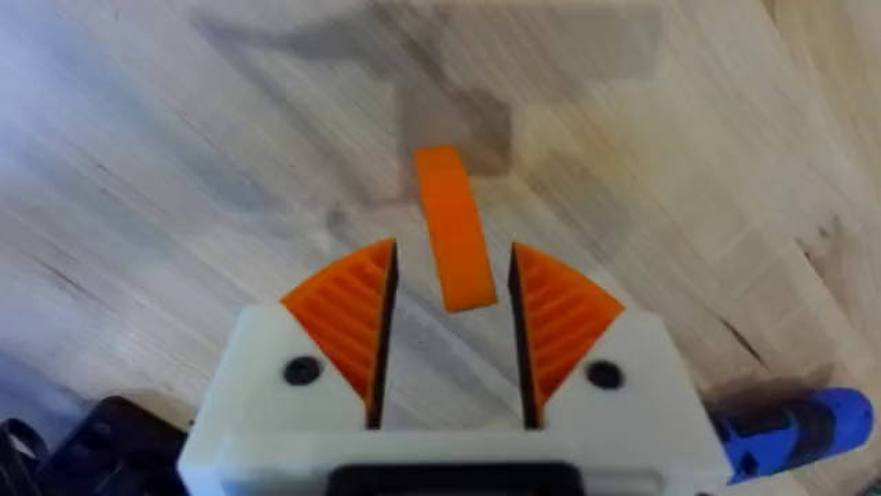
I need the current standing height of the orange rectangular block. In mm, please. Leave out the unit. 89
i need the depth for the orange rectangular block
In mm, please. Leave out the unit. 192
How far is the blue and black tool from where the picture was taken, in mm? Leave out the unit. 314
